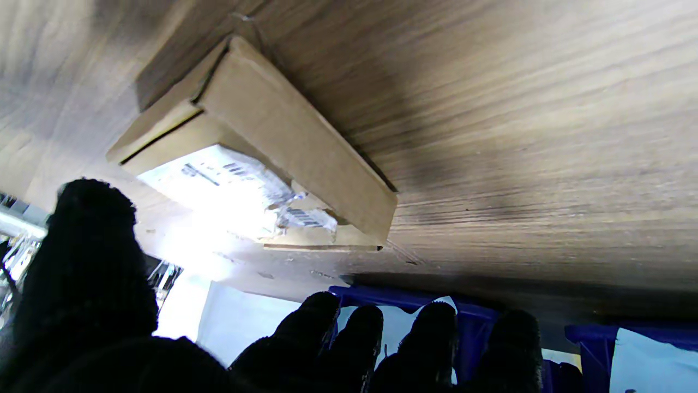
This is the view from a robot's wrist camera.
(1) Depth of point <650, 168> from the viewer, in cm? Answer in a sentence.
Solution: From where the picture was taken, point <650, 168> is about 10.3 centimetres away.
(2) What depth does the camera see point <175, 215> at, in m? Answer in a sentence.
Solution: The estimated depth of point <175, 215> from the camera is 0.345 metres.
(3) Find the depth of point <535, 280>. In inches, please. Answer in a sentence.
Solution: Point <535, 280> lies at roughly 8.5 inches from the camera.
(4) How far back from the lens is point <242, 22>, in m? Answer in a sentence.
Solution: Point <242, 22> sits 0.098 metres from the camera.
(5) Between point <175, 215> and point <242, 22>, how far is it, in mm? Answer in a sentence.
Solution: The distance separating point <242, 22> and point <175, 215> is roughly 301 millimetres.
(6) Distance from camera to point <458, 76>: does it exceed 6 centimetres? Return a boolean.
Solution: True
